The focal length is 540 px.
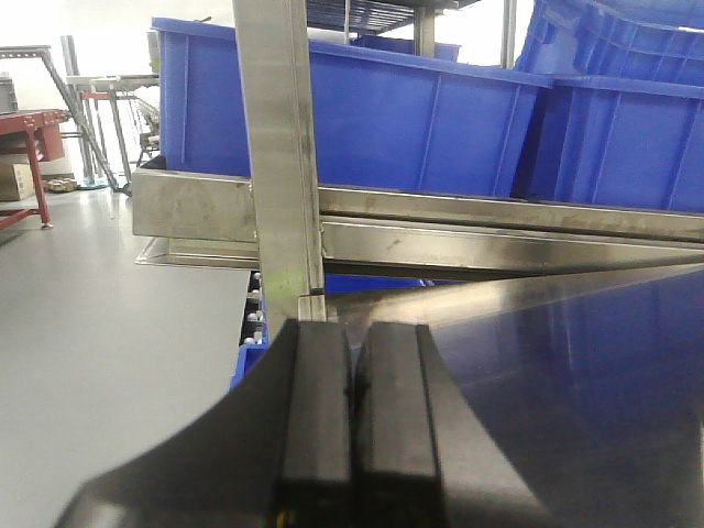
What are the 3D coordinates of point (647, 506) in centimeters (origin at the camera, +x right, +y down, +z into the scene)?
(14.5, 12.6, 25.9)

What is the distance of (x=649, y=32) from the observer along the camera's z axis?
577 millimetres

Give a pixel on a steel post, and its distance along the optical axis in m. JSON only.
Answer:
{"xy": [275, 153], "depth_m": 0.482}

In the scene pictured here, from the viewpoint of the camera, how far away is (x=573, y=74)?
66.5 centimetres

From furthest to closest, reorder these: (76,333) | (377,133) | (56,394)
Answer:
(76,333) → (56,394) → (377,133)

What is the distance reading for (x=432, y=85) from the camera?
0.609 m

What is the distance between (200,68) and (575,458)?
0.484 metres

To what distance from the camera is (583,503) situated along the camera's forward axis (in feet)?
0.897

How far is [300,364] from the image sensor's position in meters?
0.095

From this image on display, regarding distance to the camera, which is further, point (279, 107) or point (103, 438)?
point (103, 438)

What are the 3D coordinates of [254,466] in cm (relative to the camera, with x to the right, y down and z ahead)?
(-1.1, 2.8, 6.7)

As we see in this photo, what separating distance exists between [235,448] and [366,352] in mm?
34

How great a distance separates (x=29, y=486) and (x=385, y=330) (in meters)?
1.388

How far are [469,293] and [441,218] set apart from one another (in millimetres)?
87

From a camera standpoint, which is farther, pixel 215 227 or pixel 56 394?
pixel 56 394

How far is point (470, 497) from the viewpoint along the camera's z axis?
65 mm

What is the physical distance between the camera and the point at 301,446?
74 mm

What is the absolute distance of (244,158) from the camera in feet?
1.986
